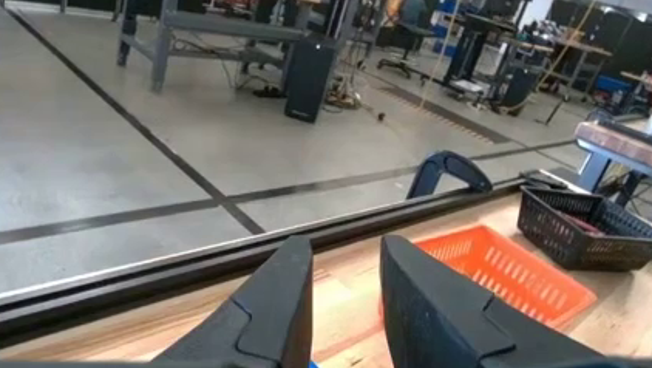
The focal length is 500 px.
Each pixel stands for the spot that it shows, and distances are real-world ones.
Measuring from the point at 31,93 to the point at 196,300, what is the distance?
3.024 m

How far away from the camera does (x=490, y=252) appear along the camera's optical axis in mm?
463

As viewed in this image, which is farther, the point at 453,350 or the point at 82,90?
the point at 82,90

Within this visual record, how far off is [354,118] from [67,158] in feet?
8.050

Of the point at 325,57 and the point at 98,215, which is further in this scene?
the point at 325,57

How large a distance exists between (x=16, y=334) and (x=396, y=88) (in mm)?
5598

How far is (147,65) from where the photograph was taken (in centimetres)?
397.6

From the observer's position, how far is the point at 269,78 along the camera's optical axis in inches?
175.52

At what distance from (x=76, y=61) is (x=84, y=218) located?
7.090 feet

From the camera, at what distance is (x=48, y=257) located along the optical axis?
1.646m

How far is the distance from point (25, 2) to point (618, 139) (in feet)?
15.604

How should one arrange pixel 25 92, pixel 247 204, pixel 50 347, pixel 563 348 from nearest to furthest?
pixel 563 348 → pixel 50 347 → pixel 247 204 → pixel 25 92

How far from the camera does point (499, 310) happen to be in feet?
0.238

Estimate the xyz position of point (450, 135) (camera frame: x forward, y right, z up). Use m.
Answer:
(4.569, 1.120, 0.442)

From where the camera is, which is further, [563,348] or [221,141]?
[221,141]

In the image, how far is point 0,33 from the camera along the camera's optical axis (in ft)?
12.075

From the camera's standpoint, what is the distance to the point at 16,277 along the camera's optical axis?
1516 millimetres

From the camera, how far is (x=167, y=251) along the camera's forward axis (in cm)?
186.3

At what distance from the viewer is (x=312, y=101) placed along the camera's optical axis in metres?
3.856

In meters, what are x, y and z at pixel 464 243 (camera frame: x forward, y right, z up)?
(0.455, 0.123, -0.053)

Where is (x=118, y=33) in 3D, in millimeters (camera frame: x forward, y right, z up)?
(4665, -1989, 1442)

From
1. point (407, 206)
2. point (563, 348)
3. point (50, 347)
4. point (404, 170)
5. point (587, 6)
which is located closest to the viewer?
point (563, 348)

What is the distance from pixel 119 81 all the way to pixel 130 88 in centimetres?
14.4
